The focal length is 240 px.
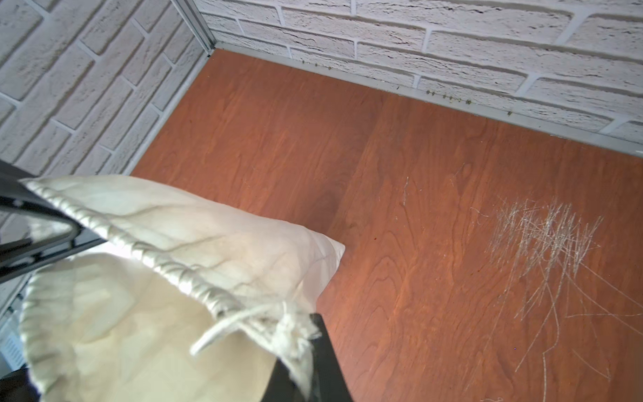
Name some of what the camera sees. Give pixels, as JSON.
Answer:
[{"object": "cord", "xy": [217, 332]}]

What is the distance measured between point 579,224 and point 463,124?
0.220 m

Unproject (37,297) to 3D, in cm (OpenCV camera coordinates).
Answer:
(-13.9, 4.4, 10.8)

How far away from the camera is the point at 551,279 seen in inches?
14.35

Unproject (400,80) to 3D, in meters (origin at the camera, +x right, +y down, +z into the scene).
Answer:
(0.169, -0.243, 0.514)

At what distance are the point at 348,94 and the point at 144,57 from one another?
0.524 meters

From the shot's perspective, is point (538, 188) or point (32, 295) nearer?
point (32, 295)

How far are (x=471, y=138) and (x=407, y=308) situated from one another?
306 mm

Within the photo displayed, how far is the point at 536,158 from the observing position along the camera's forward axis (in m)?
0.418

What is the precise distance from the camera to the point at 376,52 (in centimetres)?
48.0

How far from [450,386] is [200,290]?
0.400 meters

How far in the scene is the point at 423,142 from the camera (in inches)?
18.12

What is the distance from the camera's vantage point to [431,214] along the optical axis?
0.418 metres

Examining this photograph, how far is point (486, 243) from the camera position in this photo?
39.1 cm

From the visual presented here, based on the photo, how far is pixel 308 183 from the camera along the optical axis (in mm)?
475

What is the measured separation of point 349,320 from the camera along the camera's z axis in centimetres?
39.0

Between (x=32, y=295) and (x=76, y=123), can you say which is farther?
(x=76, y=123)

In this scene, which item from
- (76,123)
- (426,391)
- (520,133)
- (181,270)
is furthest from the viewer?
(76,123)
